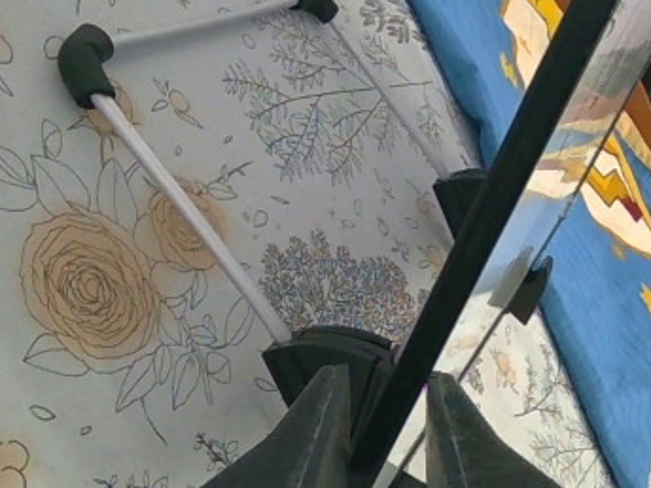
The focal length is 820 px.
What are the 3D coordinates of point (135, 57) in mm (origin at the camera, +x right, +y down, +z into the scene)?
(-56, -56, 254)

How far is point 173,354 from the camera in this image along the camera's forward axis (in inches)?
8.55

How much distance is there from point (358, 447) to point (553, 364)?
11.69 inches

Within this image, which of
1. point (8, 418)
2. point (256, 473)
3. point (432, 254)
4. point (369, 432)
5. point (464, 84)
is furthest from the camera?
point (464, 84)

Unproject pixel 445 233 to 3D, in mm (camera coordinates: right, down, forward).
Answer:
(55, -4, 369)

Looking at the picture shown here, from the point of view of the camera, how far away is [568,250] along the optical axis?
0.46m

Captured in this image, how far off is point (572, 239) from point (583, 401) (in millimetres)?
103

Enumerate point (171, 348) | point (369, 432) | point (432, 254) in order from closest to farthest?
1. point (369, 432)
2. point (171, 348)
3. point (432, 254)

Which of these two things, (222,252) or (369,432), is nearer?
(369,432)

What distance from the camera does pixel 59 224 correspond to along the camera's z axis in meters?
0.21

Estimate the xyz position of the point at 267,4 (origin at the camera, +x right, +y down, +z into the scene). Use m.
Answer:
(-0.021, -0.093, 0.323)

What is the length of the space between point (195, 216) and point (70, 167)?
0.119ft

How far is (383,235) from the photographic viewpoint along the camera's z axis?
323 mm

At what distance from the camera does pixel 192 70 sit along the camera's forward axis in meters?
0.27

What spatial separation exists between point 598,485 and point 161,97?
0.936ft

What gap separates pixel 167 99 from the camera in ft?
0.84

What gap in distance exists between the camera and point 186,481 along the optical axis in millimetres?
204

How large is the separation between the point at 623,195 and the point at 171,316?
422 millimetres

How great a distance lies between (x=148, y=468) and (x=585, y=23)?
0.477 feet

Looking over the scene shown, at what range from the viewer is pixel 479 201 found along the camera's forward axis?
11.8 centimetres

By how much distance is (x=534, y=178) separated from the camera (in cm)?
11.9

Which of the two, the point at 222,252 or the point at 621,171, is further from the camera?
the point at 621,171

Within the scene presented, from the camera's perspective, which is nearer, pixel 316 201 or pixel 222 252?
pixel 222 252
